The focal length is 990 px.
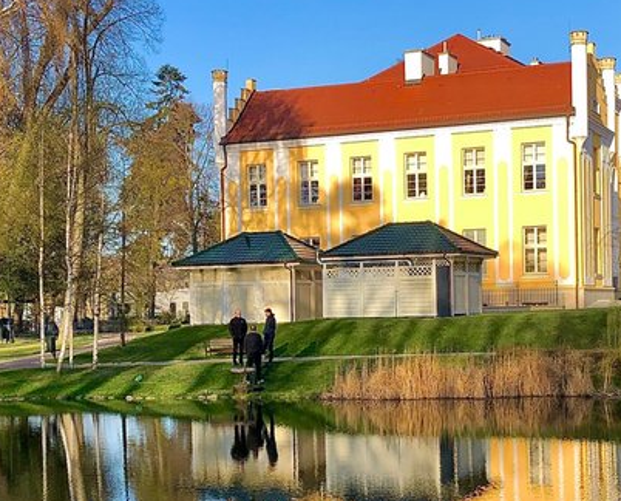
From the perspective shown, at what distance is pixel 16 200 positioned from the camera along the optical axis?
43424 millimetres

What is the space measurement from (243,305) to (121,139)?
815 centimetres

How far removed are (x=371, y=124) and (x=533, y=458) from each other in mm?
30257

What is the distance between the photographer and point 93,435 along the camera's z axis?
22.1 m

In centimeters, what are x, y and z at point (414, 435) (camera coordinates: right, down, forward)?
(216, 382, 2049)

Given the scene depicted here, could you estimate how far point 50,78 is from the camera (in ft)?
123

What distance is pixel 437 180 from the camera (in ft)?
144

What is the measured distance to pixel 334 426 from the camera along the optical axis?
22.2 m

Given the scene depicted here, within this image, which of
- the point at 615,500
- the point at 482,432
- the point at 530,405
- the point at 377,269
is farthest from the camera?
the point at 377,269

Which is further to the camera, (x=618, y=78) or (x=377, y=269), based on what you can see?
(x=618, y=78)

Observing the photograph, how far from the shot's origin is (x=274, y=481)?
15677mm

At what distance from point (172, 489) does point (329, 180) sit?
32.2 m

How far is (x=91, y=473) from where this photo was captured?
1704 cm

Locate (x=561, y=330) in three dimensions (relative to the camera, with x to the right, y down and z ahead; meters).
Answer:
(7.96, 2.53, 31.04)

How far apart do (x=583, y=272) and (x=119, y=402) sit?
21.1 metres

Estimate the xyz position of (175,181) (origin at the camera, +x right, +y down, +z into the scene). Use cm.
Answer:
(-758, -388, 5660)

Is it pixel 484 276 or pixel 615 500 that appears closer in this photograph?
pixel 615 500

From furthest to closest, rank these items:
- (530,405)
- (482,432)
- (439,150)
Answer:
(439,150), (530,405), (482,432)

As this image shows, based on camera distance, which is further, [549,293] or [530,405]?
[549,293]

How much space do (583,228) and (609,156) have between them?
5296 millimetres

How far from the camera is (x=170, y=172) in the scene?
197 feet

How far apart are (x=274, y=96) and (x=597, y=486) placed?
38.3 metres

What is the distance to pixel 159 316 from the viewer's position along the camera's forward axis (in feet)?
224
